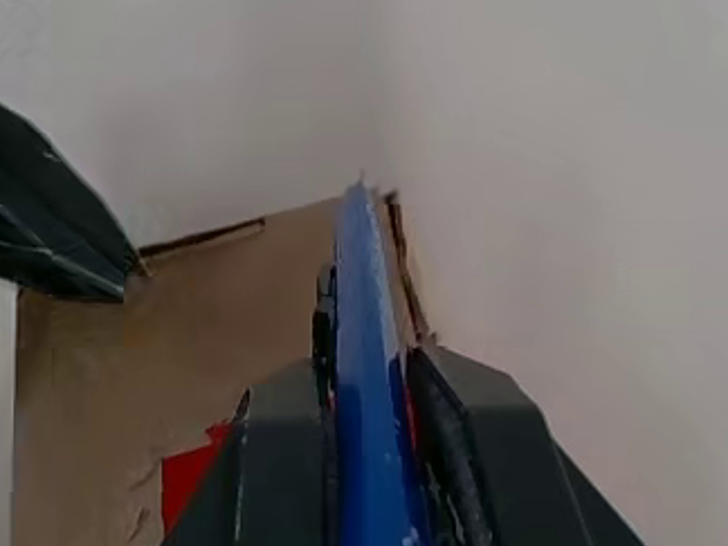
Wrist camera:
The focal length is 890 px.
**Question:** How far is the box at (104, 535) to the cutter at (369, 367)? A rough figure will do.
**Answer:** 8 centimeters.

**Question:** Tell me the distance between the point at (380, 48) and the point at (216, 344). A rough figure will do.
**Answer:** 15 centimeters.

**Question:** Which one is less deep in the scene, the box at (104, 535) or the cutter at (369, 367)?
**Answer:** The cutter.

